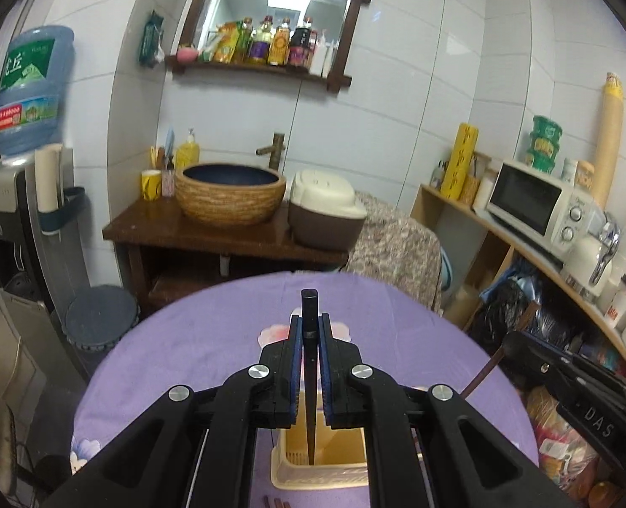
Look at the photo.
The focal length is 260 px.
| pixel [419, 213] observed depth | 50.8 inches |
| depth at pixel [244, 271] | 39.7 inches |
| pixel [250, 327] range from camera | 17.2 inches |
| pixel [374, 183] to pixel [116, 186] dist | 43.2 inches |
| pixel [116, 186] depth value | 26.2 inches |
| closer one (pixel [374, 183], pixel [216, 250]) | pixel [216, 250] |
